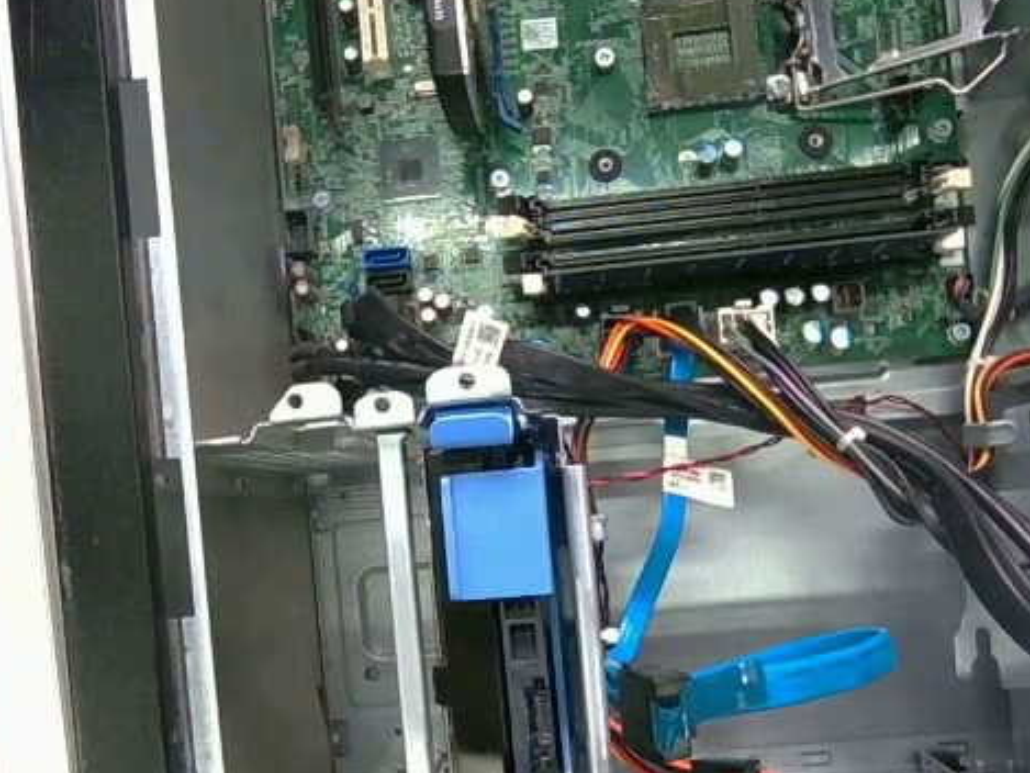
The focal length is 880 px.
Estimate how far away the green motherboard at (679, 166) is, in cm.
31.3
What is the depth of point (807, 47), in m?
0.305
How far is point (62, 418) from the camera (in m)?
0.169
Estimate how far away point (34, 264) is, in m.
0.169
